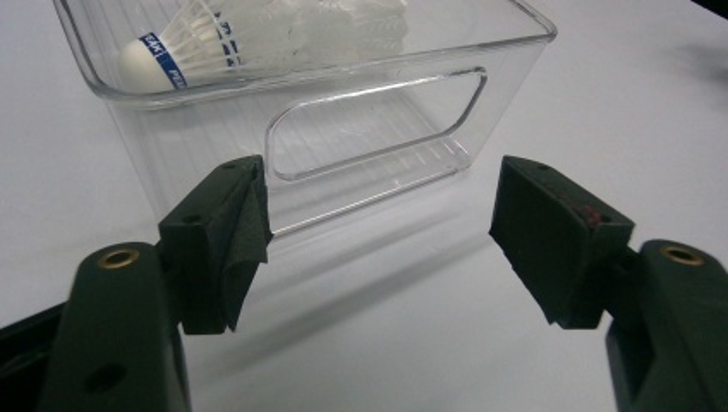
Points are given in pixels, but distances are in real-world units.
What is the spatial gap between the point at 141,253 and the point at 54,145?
0.431 feet

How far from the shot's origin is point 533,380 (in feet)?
0.47

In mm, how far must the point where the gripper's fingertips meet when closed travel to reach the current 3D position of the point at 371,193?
72

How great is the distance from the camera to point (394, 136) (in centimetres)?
20.7

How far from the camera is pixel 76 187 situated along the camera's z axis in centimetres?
15.0

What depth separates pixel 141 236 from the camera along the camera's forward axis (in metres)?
0.14

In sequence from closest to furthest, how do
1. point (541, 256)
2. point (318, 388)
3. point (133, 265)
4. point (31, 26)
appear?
point (133, 265)
point (541, 256)
point (318, 388)
point (31, 26)

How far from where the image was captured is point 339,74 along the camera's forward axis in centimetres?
10.0

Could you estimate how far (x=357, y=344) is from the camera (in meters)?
0.14

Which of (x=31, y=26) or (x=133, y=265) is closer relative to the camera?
(x=133, y=265)

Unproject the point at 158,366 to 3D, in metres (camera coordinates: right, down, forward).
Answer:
(-0.028, 0.022, 0.051)

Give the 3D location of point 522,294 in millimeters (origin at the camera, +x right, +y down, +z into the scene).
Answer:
(70, 39, 164)

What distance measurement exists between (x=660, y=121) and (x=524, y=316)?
0.23 meters

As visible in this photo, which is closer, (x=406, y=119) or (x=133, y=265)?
(x=133, y=265)

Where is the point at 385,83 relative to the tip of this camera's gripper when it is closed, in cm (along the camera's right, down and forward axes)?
(0.2, -3.3, 0.6)

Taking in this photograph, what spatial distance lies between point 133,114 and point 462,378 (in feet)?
0.44

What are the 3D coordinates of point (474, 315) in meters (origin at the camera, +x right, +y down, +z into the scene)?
(0.046, 0.045, 0.154)

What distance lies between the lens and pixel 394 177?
0.19 metres

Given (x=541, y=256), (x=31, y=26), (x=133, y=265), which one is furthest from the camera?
(x=31, y=26)

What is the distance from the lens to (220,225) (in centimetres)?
7.5

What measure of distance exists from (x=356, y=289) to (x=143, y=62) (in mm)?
134

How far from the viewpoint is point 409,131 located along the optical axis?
213mm

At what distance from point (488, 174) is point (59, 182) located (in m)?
0.20

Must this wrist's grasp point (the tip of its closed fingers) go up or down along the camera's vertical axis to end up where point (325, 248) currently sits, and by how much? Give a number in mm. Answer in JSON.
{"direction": "down", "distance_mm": 22}

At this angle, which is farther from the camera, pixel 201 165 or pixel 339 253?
pixel 339 253

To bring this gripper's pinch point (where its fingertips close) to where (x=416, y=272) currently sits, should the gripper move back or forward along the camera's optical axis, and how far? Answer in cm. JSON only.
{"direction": "forward", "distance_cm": 5.2}

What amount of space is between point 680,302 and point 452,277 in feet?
0.34
